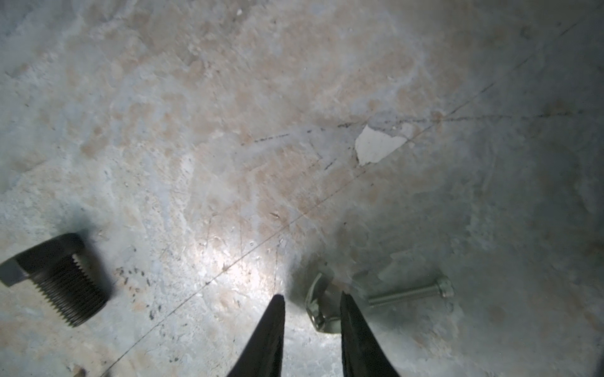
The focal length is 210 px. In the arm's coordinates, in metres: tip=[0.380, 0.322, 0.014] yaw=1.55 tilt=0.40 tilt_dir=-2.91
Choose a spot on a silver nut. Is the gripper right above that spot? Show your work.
Silver nut: pixel (322, 306)
Where the gripper would land: (308, 296)
Error right in the picture ≈ 0.007 m
Error up in the picture ≈ -0.006 m
Picture right, in the arm's axes = (cos(yaw), sin(yaw)) = (cos(1.55), sin(1.55)) = (0.021, 1.000)
Picture up, in the arm's axes = (-sin(yaw), cos(yaw)) = (-1.000, 0.021)
Move = error right × picture right + error up × picture up = 0.007 × (0.021, 1.000) + (-0.006) × (-1.000, 0.021) = (0.006, 0.007) m
New position = tip + move = (0.380, 0.322) + (0.006, 0.007) = (0.386, 0.329) m
Length of the move = √(0.006² + 0.007²) = 0.009 m
Lined up (within 0.02 m)? 0.009 < 0.02, so yes
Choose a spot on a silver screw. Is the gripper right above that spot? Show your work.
Silver screw: pixel (411, 293)
Where the gripper would land: (308, 296)
Error right in the picture ≈ 0.048 m
Error up in the picture ≈ 0.004 m
Picture right, in the arm's axes = (cos(yaw), sin(yaw)) = (cos(1.55), sin(1.55)) = (0.021, 1.000)
Picture up, in the arm's axes = (-sin(yaw), cos(yaw)) = (-1.000, 0.021)
Move = error right × picture right + error up × picture up = 0.048 × (0.021, 1.000) + 0.004 × (-1.000, 0.021) = (-0.003, 0.048) m
New position = tip + move = (0.380, 0.322) + (-0.003, 0.048) = (0.377, 0.370) m
Length of the move = √((-0.003)² + 0.048²) = 0.048 m
Lined up (within 0.02 m)? 0.048 ≥ 0.02, so no
